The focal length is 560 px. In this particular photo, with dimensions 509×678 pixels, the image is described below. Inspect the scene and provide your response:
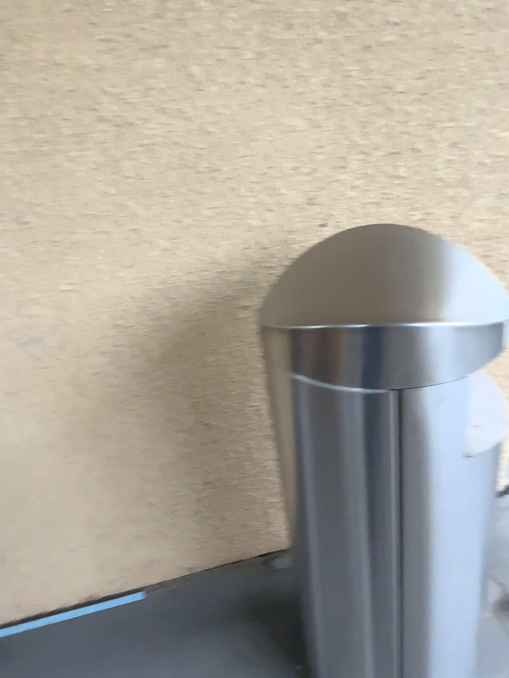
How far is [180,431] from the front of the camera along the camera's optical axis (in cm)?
146

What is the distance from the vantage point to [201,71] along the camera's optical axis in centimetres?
108

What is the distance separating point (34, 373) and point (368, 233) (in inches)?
32.1

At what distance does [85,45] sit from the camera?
3.35ft

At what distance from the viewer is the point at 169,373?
4.51 ft

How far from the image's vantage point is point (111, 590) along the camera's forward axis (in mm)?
1657

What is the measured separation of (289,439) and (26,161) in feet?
2.61

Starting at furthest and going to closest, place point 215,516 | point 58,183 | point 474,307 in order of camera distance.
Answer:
point 215,516 > point 58,183 > point 474,307

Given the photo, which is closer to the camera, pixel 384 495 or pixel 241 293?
pixel 384 495

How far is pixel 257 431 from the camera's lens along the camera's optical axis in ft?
4.96

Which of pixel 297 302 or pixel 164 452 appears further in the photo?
pixel 164 452

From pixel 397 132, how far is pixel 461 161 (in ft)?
0.57

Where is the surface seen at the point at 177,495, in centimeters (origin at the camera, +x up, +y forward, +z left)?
(-45, 155, 21)

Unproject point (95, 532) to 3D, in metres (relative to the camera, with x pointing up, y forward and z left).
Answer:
(-0.56, 1.56, 0.44)

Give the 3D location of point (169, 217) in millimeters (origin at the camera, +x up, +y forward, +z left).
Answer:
(244, 1198, 178)

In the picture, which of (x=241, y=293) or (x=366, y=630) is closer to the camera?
(x=366, y=630)

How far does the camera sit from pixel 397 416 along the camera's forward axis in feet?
2.60

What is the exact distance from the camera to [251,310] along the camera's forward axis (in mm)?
1336

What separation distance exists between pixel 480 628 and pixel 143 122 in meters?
1.34

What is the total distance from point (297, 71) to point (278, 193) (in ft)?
0.80

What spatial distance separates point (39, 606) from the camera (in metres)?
1.63

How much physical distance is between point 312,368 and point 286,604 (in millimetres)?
1035

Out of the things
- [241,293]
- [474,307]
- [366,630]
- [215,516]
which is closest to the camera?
[474,307]
